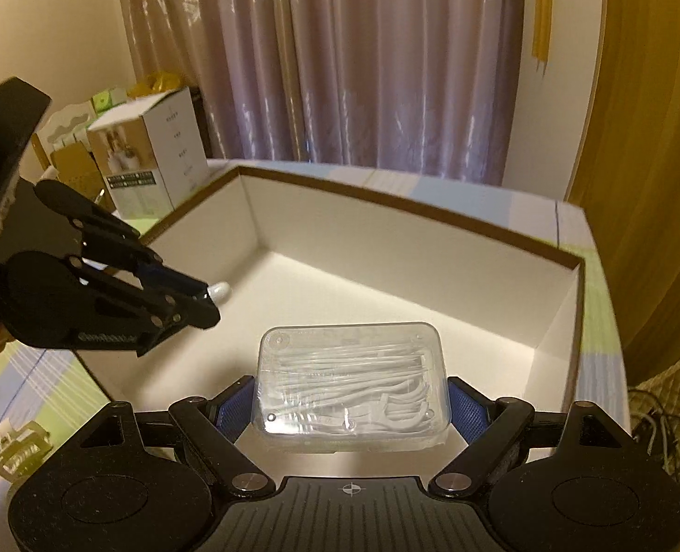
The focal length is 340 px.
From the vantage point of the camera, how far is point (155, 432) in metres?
0.08

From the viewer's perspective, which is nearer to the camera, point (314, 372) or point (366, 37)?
point (314, 372)

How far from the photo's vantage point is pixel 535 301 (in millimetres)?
274

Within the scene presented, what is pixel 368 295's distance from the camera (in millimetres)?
371

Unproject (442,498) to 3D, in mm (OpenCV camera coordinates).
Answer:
(18, 40, 52)

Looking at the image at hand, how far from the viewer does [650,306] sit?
0.55 metres

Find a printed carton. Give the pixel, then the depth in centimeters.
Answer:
(147,159), 44.1 centimeters

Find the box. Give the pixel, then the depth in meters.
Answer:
(398, 266), 0.336 meters

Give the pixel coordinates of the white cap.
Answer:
[219, 291]

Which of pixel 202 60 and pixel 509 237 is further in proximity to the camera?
pixel 202 60

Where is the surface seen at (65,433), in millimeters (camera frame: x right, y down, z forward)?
(-305, 164, 267)

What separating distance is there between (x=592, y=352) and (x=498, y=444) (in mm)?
321

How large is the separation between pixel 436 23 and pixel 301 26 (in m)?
0.43

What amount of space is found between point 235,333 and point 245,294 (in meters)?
0.05

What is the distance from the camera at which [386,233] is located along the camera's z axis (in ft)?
1.04

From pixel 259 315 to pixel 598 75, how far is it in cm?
55.4

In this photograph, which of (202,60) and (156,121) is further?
(202,60)

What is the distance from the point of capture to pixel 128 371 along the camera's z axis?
0.938ft

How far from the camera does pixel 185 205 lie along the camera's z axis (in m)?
0.33

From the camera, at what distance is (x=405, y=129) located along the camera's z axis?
1138mm
